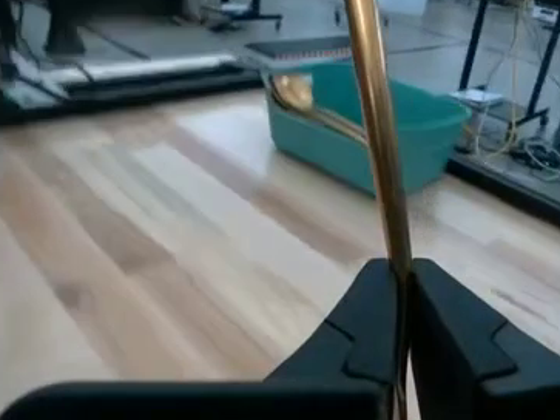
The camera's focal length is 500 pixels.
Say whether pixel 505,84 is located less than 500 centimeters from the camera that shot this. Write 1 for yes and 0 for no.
1

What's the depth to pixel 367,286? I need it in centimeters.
8.8 centimeters

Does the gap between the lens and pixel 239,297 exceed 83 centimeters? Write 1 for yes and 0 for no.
0

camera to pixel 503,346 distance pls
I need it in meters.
0.064 meters

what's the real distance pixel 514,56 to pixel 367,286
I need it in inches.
141.7 inches

